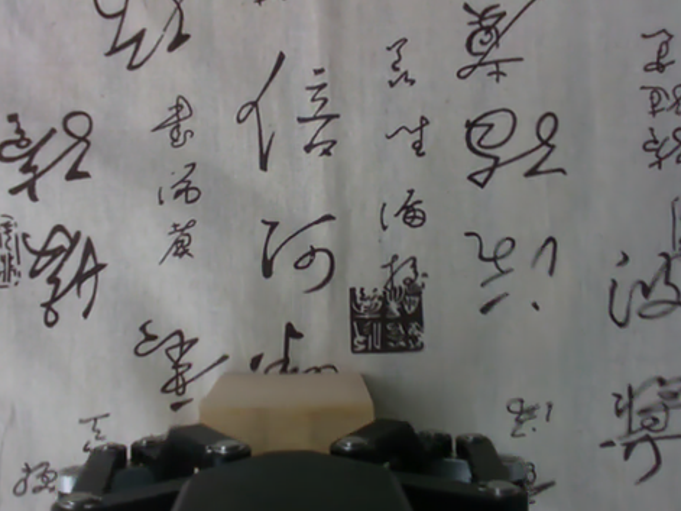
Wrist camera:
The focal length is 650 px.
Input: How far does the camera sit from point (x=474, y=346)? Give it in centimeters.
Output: Its depth is about 28.3 cm.
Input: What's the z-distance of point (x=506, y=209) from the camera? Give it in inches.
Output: Looks like 11.2 in.
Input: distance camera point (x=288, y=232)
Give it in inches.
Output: It's 10.9 in away.
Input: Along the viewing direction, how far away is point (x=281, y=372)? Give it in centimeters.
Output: Maybe 27.9 cm.
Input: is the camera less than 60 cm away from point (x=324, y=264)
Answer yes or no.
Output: yes
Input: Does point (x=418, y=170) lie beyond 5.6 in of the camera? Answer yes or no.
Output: yes
